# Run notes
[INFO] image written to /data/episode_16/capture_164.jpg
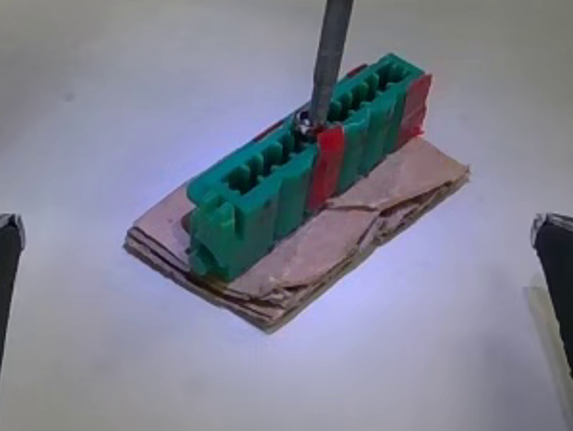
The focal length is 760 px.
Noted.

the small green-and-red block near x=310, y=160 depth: 11 cm
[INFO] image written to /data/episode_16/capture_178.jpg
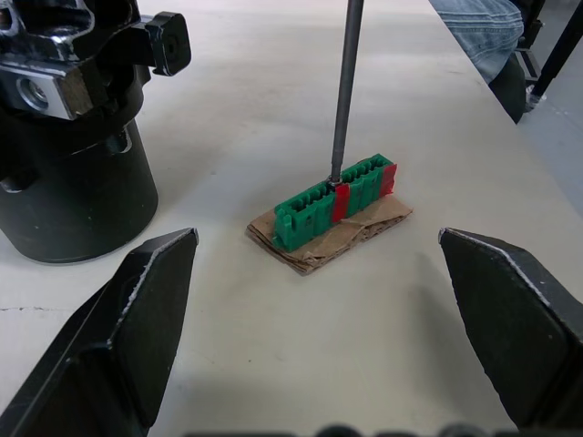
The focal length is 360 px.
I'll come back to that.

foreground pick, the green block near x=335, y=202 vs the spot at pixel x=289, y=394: the spot at pixel x=289, y=394
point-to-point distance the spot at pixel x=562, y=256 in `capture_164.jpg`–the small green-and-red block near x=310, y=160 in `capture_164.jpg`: 4 cm
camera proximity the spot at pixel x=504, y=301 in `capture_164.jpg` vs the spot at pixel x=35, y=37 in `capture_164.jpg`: the spot at pixel x=504, y=301 in `capture_164.jpg`
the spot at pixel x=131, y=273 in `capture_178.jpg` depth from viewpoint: 7 cm
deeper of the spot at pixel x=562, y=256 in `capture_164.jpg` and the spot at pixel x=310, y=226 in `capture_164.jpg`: the spot at pixel x=310, y=226 in `capture_164.jpg`
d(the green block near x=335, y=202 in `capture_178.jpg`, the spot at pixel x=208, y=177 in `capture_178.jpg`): 5 cm
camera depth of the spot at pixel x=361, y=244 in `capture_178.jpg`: 12 cm
